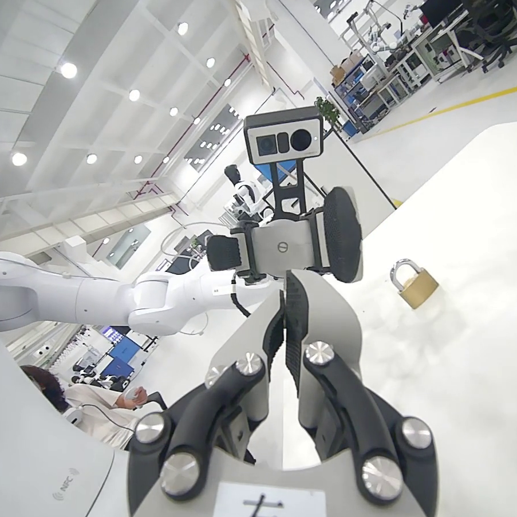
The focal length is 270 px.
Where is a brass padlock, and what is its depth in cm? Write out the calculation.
Pixel: (417, 290)
Edges: (399, 292), (424, 269)
Size in the image = sqrt((424 - 399)^2 + (292 - 269)^2) = 34 px
True size ≈ 4.1 cm
Depth = focal length * true size / size in the image = 270 * 4.1 / 34 = 32.6 cm
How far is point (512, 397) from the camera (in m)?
0.200
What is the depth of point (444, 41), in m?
3.667
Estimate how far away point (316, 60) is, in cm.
507.0
